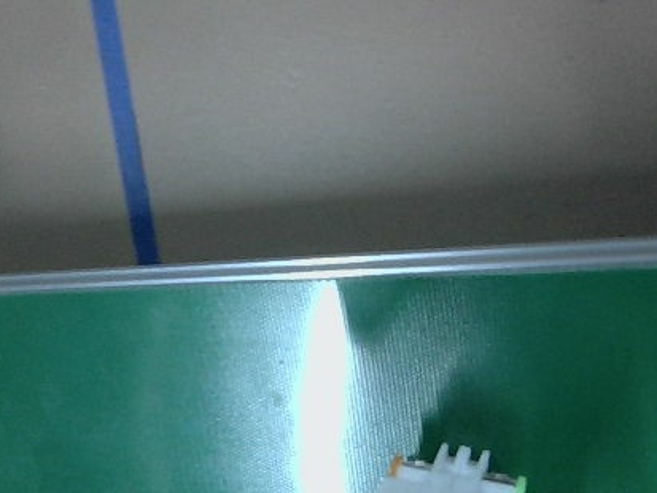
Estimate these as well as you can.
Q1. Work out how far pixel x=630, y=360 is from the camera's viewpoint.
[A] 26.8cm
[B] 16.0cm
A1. [B] 16.0cm

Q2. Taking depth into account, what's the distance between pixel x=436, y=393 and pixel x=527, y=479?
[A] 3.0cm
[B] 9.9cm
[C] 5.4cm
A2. [A] 3.0cm

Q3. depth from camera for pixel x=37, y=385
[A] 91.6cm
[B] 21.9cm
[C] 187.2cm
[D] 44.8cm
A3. [B] 21.9cm

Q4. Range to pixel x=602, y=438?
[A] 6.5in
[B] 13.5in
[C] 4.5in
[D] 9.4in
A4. [A] 6.5in

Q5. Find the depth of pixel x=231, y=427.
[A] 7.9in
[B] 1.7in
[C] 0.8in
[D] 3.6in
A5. [A] 7.9in

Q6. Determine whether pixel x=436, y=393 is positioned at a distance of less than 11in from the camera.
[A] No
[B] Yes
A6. [B] Yes

